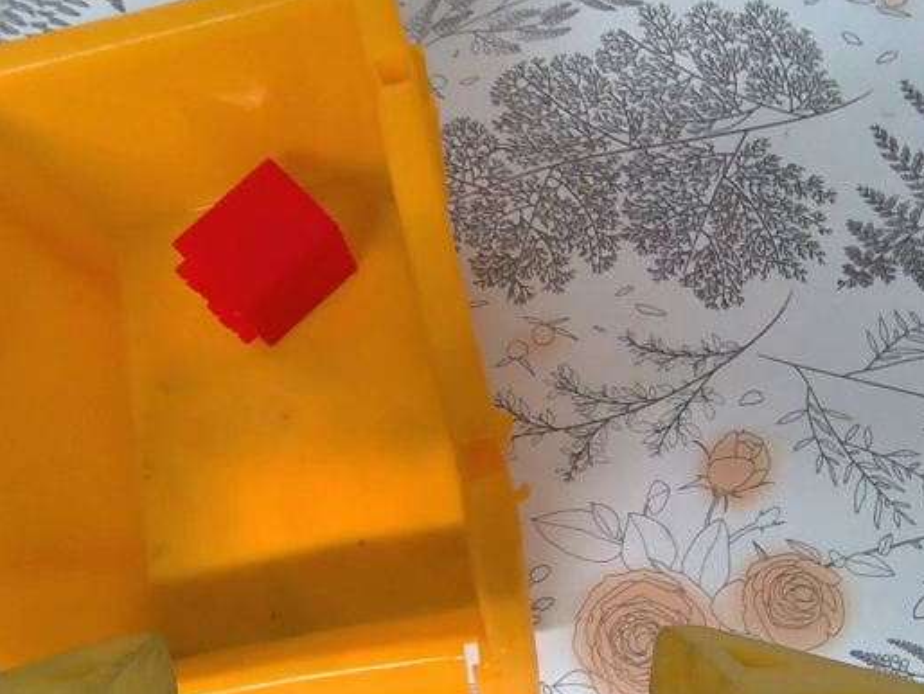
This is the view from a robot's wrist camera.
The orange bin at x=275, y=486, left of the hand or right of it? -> Left.
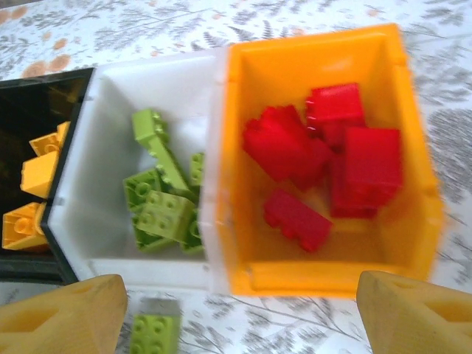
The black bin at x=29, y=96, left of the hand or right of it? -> Left.
